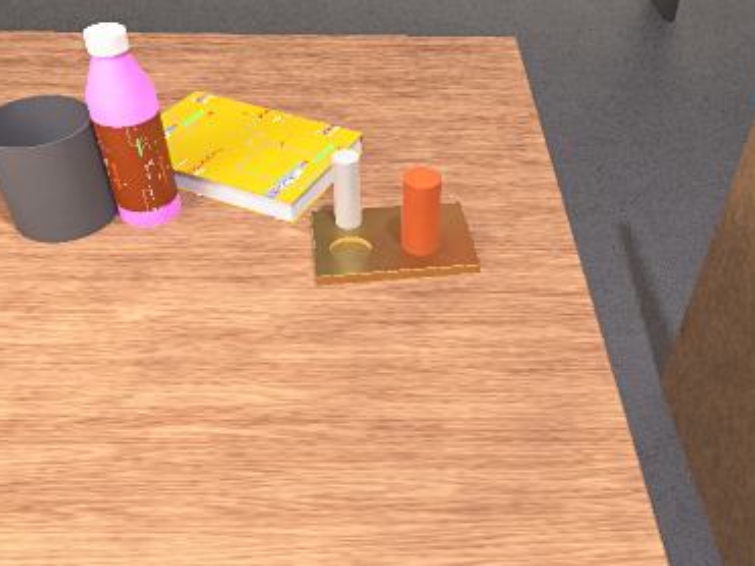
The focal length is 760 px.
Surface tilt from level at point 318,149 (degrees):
0
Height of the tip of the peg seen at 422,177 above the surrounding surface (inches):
2.5
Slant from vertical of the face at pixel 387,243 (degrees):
90
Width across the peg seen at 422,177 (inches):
1.2
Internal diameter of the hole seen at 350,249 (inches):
1.4
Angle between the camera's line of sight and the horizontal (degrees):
40
